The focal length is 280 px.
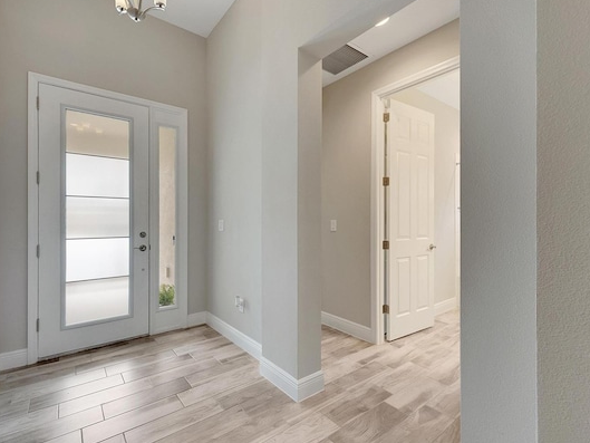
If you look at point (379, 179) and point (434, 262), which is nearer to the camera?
point (379, 179)

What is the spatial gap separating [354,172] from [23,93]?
3064 mm

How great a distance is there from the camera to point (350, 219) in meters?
3.10

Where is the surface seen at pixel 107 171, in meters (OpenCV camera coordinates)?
(-1.80, -0.48, 2.56)

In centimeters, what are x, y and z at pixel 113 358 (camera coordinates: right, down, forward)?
(-158, 119, 232)

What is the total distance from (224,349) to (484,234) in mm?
2312

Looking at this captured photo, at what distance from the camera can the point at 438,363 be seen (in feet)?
8.09

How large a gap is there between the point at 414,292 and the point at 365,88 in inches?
87.4

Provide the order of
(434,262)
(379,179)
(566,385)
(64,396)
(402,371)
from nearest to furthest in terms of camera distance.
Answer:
(566,385) < (64,396) < (402,371) < (379,179) < (434,262)

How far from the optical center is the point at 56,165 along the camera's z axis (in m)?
2.30

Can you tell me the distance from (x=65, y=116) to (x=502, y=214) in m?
3.20

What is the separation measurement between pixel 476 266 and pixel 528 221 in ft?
0.71

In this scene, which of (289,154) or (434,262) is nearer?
(289,154)

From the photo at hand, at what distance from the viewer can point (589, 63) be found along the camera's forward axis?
0.86 metres

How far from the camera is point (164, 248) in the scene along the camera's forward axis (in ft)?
9.54

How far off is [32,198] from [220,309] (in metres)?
1.95

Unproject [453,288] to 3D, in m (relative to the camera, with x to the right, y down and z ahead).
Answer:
(2.14, 0.91, 3.99)

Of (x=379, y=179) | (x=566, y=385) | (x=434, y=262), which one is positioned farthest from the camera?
(x=434, y=262)

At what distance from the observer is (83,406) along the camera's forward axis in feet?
5.58

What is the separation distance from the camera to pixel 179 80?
2980mm

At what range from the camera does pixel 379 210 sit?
2880 mm

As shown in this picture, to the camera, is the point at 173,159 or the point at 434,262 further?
the point at 434,262

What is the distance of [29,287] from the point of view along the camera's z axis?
2.18 metres
